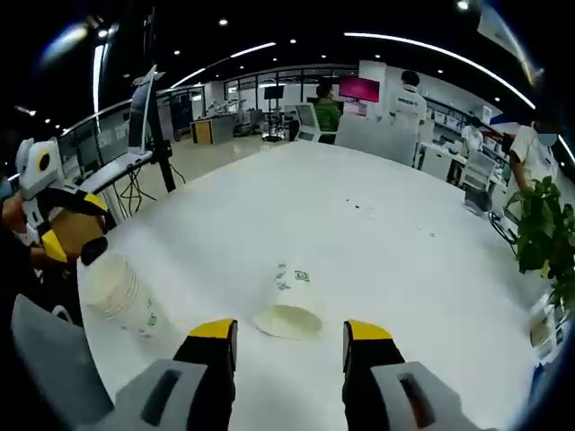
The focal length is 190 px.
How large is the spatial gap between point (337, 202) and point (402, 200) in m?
0.213

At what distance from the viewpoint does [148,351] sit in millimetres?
154

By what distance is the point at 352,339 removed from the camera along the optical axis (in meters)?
0.078

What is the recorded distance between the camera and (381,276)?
10.43 inches

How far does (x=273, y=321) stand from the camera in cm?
18.5

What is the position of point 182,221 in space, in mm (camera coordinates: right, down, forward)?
(-241, -20, 379)

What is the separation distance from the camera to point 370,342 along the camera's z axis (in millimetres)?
72

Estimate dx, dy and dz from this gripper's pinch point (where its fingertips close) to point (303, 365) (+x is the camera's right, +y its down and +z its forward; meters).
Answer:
(0.004, 0.094, 0.039)

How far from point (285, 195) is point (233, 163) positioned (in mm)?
345

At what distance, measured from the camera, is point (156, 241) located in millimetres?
325

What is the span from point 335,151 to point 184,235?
781 mm

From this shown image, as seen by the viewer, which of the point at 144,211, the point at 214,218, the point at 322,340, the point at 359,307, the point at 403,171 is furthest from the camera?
the point at 403,171

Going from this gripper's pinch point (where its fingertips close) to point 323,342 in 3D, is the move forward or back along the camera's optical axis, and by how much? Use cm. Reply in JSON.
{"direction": "forward", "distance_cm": 6.2}

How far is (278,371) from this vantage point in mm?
162

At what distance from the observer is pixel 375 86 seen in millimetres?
1812

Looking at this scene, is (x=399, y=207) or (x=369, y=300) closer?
(x=369, y=300)

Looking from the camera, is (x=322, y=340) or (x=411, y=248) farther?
(x=411, y=248)

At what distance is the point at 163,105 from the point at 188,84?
3.408 feet

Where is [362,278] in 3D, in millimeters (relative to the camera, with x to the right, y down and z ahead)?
(111, 74, 263)

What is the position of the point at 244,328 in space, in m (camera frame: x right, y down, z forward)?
(-0.054, 0.120, 0.203)

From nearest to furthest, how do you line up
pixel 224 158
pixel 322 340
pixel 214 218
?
1. pixel 322 340
2. pixel 214 218
3. pixel 224 158

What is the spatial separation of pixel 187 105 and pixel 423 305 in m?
6.748

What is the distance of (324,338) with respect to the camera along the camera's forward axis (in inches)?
7.65

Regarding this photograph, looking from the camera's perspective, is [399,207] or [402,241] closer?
[402,241]

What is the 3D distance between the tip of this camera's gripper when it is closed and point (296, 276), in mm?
71

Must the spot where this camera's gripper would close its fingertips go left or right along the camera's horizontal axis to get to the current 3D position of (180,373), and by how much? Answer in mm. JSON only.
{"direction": "left", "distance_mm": 52}

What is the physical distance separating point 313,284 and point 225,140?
4.911 metres
